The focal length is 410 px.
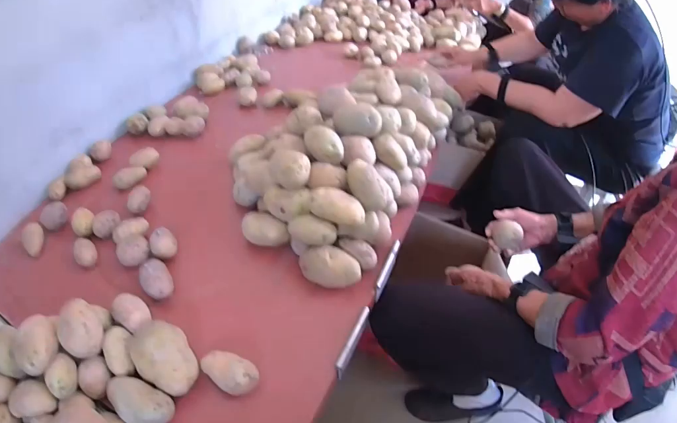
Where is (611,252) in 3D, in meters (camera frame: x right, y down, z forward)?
(0.409, 0.049, 0.503)

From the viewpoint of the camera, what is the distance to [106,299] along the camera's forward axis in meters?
0.563

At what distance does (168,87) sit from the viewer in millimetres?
1038

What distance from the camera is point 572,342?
506 mm

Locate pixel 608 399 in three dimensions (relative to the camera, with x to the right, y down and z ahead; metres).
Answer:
(0.462, 0.297, 0.515)

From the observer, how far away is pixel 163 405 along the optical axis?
16.20 inches

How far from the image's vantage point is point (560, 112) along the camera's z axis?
0.873 m

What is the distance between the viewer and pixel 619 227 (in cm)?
49.2

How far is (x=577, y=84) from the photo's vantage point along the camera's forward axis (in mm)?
862

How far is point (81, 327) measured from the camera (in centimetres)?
43.3

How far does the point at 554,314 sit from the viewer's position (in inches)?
20.72

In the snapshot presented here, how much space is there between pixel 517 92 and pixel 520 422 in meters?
0.805

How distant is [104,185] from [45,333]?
455 mm

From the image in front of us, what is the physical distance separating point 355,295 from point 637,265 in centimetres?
40.9

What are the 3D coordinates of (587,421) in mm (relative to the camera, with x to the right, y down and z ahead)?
(466, 365, 564)
